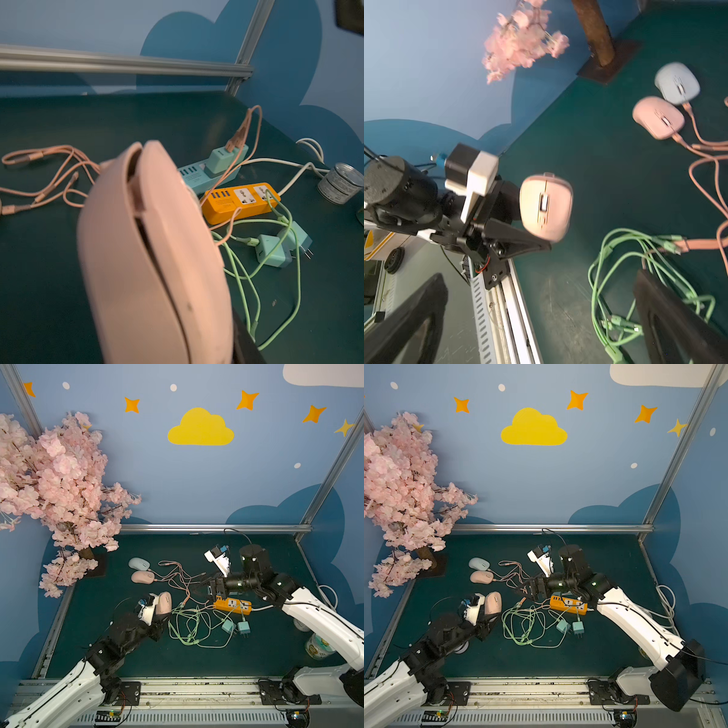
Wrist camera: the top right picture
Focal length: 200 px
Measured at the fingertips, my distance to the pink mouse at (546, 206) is 112 millimeters.
